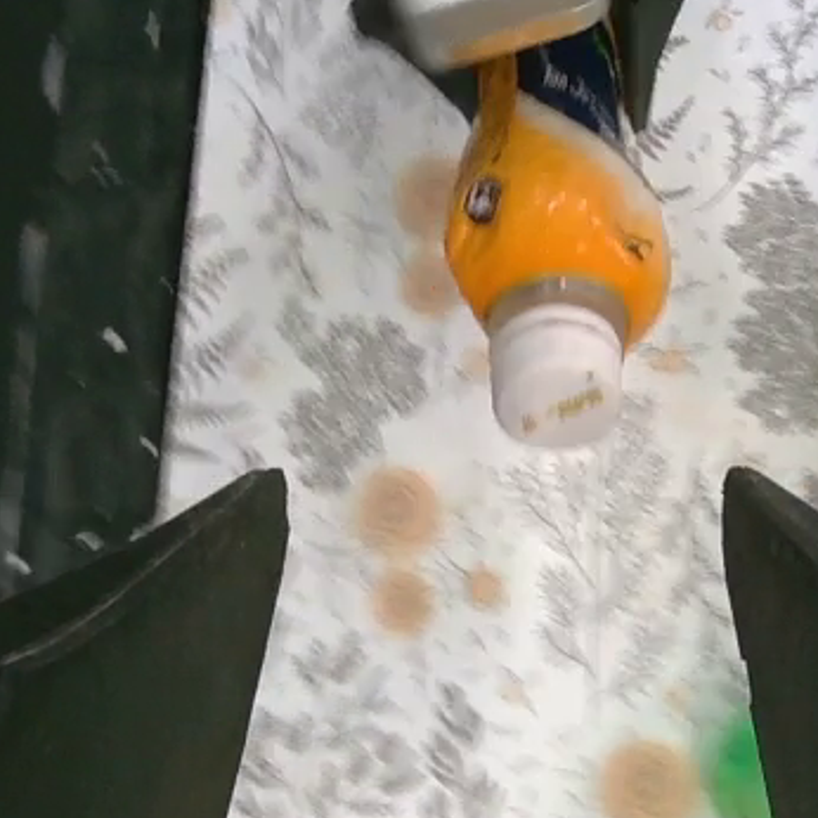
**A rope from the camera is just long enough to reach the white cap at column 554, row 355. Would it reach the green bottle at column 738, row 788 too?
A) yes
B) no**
B)

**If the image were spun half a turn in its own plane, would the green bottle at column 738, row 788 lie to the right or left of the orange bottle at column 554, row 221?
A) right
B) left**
B)

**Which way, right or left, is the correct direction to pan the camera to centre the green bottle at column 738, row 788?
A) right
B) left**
A)

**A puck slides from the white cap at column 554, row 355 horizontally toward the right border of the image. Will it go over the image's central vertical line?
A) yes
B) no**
B)

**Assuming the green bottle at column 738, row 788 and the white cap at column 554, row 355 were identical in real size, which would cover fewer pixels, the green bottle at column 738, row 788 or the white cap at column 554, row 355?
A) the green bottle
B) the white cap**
A)

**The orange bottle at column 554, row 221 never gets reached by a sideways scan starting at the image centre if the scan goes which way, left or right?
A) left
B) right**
A)

